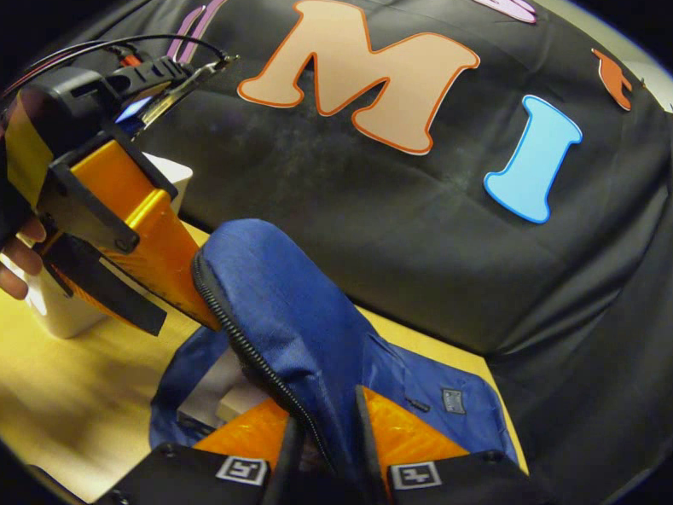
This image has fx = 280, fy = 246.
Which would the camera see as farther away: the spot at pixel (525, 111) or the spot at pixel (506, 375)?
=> The spot at pixel (506, 375)
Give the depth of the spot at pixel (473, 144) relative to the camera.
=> 41cm
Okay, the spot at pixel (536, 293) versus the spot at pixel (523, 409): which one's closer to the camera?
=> The spot at pixel (536, 293)
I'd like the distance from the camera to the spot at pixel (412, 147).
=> 43cm
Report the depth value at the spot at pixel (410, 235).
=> 49cm
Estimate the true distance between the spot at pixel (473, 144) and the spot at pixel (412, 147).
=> 12cm
